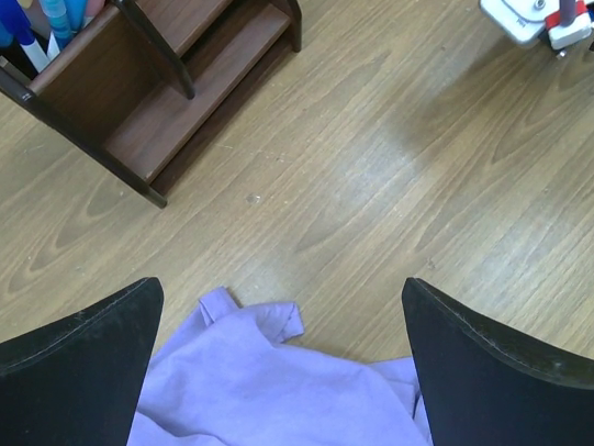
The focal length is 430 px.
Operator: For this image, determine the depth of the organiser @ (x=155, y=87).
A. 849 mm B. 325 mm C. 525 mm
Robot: B
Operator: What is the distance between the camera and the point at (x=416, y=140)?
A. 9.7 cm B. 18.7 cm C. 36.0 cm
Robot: C
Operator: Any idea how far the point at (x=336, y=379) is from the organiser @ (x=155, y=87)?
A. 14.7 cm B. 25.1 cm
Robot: B
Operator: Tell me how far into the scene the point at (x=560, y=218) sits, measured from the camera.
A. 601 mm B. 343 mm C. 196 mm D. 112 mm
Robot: B
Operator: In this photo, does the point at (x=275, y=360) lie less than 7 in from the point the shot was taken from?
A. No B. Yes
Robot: A
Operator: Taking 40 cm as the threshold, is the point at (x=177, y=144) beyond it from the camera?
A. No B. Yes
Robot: A
